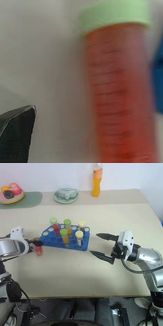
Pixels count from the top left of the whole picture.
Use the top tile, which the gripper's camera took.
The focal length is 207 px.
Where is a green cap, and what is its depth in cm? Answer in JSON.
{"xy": [116, 12], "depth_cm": 9.5}
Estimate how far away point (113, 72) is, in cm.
9.5
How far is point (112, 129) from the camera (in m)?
0.098
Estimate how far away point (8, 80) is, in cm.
10.3
